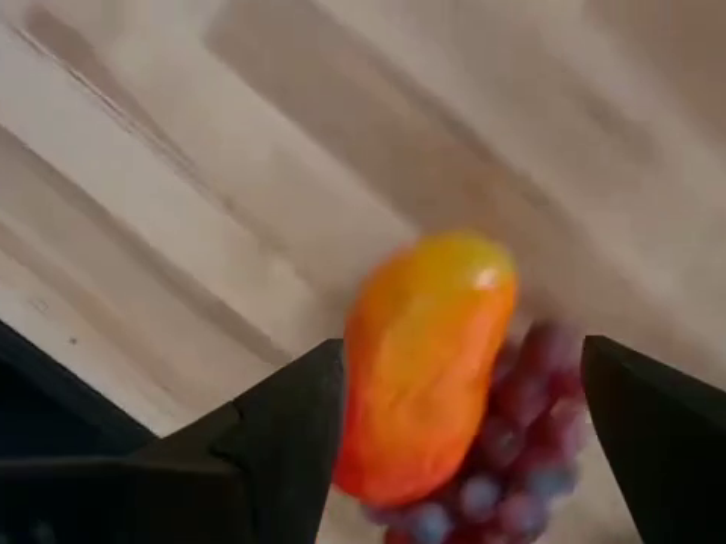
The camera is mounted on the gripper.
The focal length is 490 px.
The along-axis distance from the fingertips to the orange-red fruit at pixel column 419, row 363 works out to 3.5 cm.
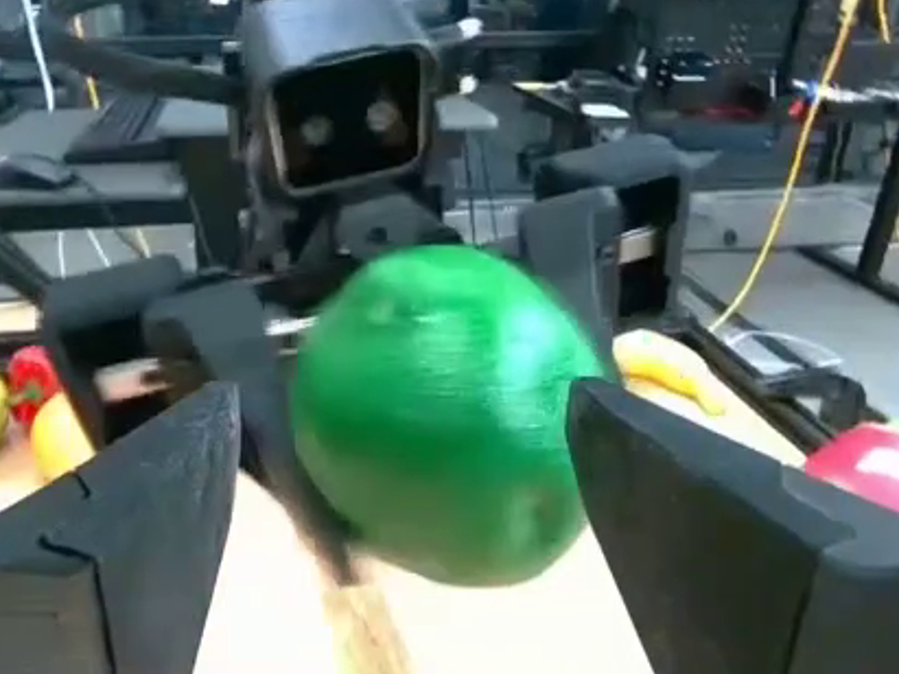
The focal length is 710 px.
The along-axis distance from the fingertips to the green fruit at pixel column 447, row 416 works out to 2.2 cm.
